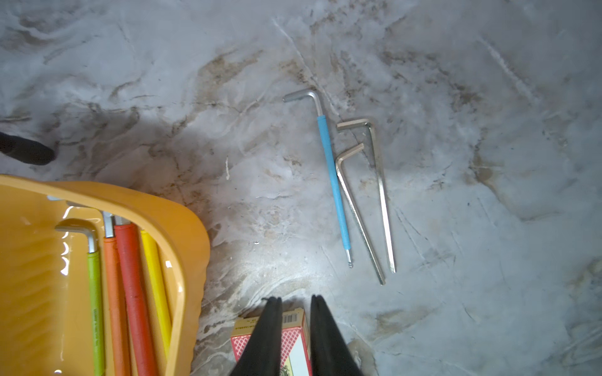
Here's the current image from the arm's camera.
- the blue hex key at (334, 176) vertical misalignment, end effector frame: 1.6 cm up
- L/R of the blue hex key at (334, 176) w.r.t. gripper: right
- fingertip-to-box at (192, 253) lateral offset: 7.4 cm to the left
- tool tip to the blue hex key at (334, 176) along axis: 10.1 cm
